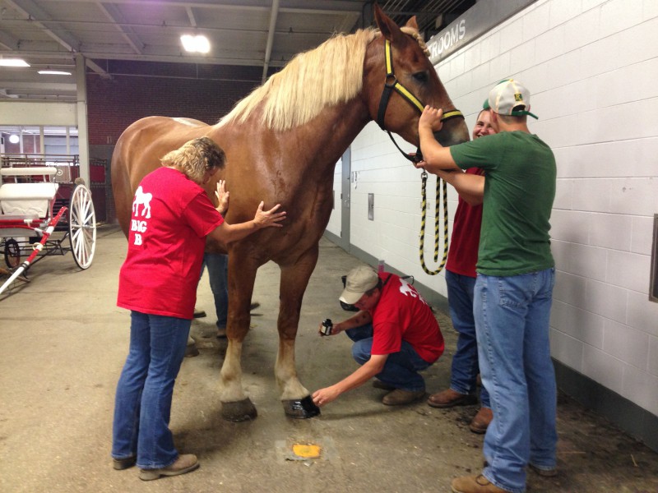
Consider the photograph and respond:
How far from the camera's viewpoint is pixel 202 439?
6.96 ft

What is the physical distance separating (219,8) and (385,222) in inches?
193

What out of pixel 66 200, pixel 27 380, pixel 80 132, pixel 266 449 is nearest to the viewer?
pixel 266 449

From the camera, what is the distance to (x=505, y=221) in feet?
5.25

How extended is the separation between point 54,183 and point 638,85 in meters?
6.37

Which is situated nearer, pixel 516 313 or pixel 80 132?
pixel 516 313

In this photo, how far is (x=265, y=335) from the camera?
3.69 metres

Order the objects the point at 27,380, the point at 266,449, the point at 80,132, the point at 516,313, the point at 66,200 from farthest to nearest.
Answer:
1. the point at 80,132
2. the point at 66,200
3. the point at 27,380
4. the point at 266,449
5. the point at 516,313

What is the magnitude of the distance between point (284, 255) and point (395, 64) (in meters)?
1.06

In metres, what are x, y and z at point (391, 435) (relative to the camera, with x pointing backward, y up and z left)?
(-2.17, -0.90, -0.30)

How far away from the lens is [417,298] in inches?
94.8

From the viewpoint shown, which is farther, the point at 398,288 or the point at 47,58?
the point at 47,58

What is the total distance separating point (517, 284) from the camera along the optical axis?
1595 mm

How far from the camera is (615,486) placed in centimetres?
178

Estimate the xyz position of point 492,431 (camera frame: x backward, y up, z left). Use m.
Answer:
(-1.65, -0.68, -0.60)

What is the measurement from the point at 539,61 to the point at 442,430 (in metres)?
2.26

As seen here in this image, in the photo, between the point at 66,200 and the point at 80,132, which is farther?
the point at 80,132

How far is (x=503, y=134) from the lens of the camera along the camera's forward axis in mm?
1540

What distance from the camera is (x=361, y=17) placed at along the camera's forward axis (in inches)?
287

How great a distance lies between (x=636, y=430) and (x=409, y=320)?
3.77 ft

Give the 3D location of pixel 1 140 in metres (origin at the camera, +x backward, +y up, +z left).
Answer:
(-20.08, 4.72, 14.52)

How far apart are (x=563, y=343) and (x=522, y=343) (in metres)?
1.20

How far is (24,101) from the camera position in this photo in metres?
13.6
